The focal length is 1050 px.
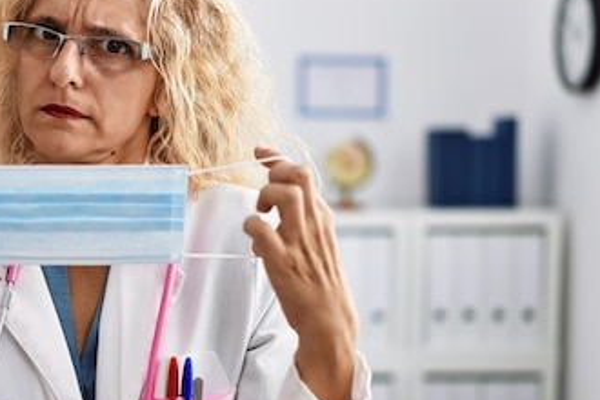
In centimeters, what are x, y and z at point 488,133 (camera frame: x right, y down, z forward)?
(65, -23, 372)

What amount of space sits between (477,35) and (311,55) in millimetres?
597

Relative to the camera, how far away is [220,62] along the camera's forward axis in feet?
4.70

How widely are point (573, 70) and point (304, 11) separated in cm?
96

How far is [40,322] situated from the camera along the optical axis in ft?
3.98

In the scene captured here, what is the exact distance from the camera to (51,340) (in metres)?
1.20

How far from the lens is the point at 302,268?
42.9 inches

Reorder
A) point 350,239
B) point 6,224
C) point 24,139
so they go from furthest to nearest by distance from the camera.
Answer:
point 350,239 > point 24,139 > point 6,224

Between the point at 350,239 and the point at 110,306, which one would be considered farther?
the point at 350,239

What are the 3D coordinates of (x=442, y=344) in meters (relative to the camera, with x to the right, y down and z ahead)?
(0.47, 0.48, 3.48)

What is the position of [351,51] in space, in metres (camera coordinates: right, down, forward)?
(0.18, -0.53, 3.83)

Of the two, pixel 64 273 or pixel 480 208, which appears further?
pixel 480 208

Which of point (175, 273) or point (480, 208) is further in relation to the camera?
point (480, 208)

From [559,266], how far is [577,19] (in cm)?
79

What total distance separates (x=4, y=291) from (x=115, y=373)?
6.7 inches

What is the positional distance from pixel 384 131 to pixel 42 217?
2748 millimetres

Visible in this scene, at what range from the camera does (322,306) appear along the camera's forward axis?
1.09 meters

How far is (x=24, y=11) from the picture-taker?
1.32m

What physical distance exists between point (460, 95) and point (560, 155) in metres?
0.44

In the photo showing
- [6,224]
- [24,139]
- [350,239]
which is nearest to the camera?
[6,224]

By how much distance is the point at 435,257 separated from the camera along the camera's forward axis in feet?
11.4

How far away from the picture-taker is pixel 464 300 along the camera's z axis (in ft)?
11.4

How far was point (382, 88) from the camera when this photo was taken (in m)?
3.84
